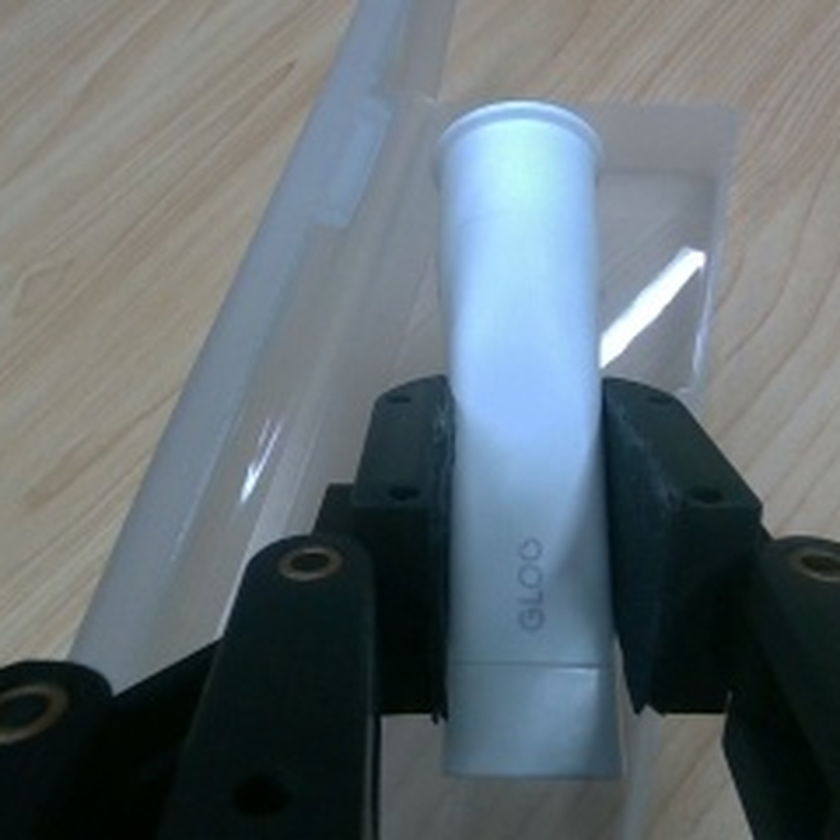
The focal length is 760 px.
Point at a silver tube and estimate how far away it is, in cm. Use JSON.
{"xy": [519, 435], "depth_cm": 9.4}
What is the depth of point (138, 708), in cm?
6.6
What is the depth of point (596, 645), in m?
0.087
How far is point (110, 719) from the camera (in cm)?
6.1
